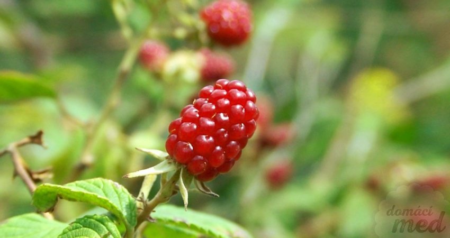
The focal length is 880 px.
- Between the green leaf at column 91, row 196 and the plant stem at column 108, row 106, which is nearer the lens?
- the green leaf
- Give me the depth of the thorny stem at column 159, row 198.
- 190mm
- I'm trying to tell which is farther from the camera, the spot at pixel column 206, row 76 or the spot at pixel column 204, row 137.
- the spot at pixel column 206, row 76
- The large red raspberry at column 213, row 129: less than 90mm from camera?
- no
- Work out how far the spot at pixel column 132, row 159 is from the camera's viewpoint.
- 319mm
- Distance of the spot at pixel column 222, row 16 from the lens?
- 288mm
